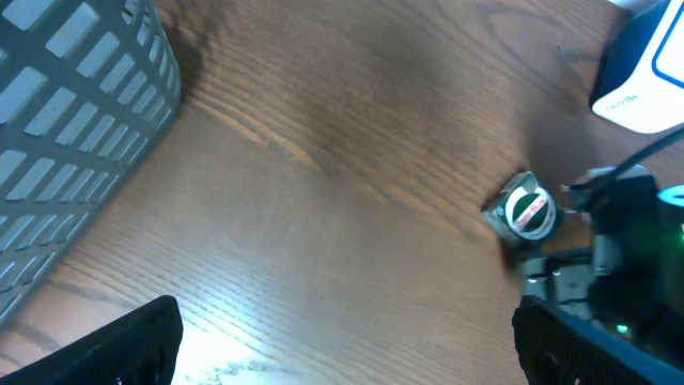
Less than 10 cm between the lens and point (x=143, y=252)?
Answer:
No.
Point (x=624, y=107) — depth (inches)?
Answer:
15.0 in.
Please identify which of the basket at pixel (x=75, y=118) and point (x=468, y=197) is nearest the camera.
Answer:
The basket at pixel (x=75, y=118).
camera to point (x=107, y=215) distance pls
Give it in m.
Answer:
0.316 m.
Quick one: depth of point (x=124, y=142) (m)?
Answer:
0.249 m.
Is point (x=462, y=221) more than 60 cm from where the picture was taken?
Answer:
No.
